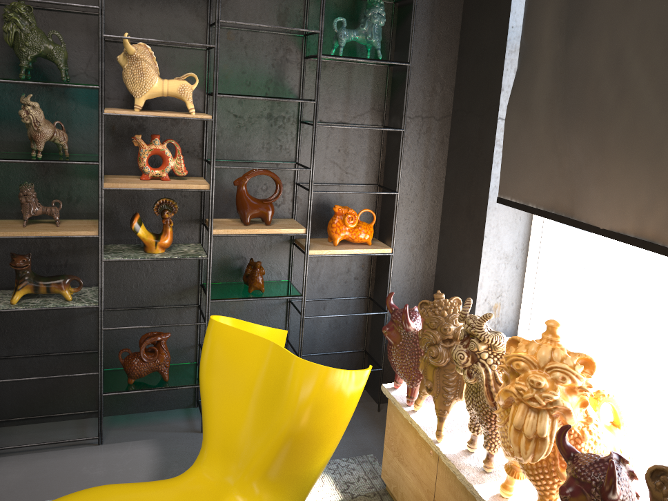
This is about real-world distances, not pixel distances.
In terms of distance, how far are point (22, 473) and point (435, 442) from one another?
6.11 feet

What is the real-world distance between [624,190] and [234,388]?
1.60 meters

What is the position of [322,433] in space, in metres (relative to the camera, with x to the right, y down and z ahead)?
(-0.04, 0.62, 2.11)

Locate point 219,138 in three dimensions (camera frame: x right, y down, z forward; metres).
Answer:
(-0.60, -0.58, 3.13)

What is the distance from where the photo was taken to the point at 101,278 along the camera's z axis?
285 centimetres

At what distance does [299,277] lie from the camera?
3.48 metres

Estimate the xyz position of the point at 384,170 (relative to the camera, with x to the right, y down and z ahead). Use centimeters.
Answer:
(29, -46, 348)

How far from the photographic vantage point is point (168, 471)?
290 centimetres

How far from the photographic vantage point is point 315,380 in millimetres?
2039

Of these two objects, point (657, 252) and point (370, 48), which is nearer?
point (657, 252)

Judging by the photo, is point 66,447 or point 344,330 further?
point 344,330

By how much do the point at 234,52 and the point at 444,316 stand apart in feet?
5.67

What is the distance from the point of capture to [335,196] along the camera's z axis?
3.43 m

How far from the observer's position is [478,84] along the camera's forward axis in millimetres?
3083

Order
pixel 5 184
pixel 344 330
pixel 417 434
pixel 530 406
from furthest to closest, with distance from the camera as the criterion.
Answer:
pixel 344 330
pixel 5 184
pixel 417 434
pixel 530 406

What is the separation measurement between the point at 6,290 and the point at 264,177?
1.38 metres

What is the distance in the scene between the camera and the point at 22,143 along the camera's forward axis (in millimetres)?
2828

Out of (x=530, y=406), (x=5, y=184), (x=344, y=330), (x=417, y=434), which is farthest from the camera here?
(x=344, y=330)

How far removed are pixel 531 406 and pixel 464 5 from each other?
2.28 m

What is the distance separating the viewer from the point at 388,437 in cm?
276

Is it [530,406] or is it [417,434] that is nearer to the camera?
[530,406]

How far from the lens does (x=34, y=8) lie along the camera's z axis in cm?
270

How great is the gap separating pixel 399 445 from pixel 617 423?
996 millimetres
